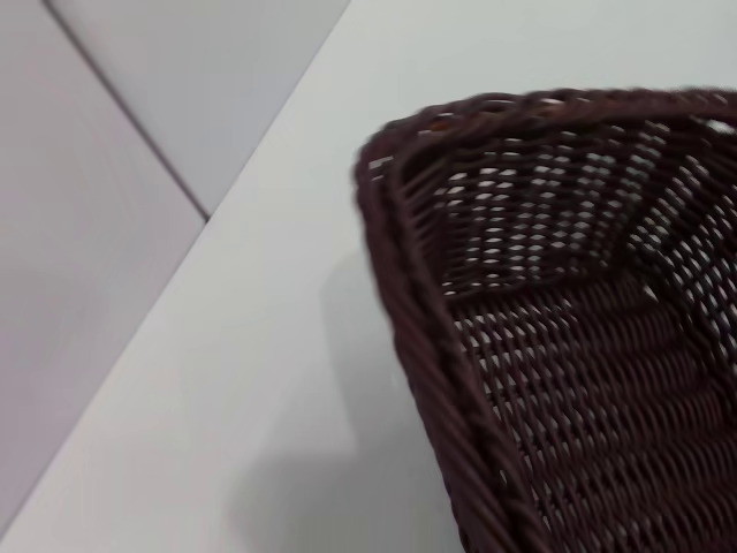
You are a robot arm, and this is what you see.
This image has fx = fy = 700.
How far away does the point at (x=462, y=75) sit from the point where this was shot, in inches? 17.8 inches.
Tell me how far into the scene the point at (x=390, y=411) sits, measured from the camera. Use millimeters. 376 millimeters.
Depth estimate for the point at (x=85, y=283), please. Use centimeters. 37.2 centimeters.
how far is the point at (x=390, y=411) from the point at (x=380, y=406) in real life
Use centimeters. 0.6 centimeters.
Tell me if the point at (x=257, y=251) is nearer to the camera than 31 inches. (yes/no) Yes.
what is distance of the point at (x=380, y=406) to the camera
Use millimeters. 378 millimeters.
